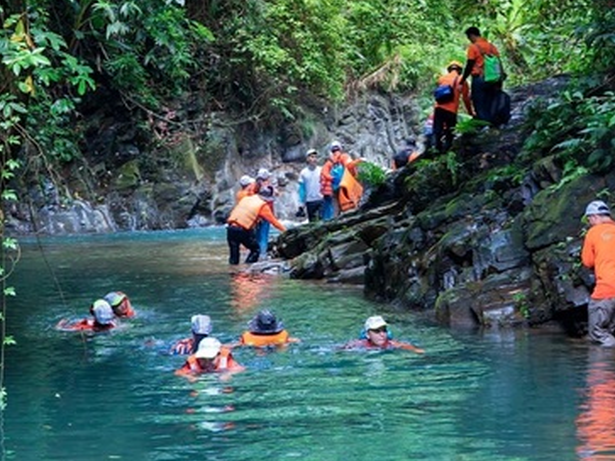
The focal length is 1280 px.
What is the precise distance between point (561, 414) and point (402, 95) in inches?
1163

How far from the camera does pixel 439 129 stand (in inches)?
850

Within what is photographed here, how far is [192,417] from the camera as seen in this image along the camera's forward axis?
34.6ft

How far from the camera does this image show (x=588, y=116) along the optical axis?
15449 millimetres

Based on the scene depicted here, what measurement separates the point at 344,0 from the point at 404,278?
20.6 metres

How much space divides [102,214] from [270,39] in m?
6.47

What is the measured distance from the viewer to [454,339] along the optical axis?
14561 mm

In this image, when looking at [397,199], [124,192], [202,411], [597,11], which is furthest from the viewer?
[124,192]

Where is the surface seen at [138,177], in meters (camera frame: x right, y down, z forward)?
(-4.50, -1.42, 34.08)

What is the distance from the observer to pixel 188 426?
1019 cm

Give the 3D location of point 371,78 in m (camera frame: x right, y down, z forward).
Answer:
(1.92, -4.52, 38.24)

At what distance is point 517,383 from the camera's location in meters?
11.7

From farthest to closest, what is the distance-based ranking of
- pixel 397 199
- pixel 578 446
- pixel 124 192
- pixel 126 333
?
pixel 124 192 → pixel 397 199 → pixel 126 333 → pixel 578 446

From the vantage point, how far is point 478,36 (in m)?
20.1

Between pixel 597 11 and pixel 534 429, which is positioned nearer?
pixel 534 429

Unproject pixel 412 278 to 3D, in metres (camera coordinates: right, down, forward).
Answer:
(1.46, 0.67, 17.83)

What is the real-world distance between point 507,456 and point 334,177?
18040 millimetres

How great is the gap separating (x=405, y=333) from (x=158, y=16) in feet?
16.1

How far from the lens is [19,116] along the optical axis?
40.1 feet

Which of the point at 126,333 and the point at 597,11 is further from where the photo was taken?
the point at 597,11

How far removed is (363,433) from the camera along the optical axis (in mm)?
9679

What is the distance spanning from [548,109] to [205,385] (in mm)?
8682

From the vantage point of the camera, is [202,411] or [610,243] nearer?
[202,411]
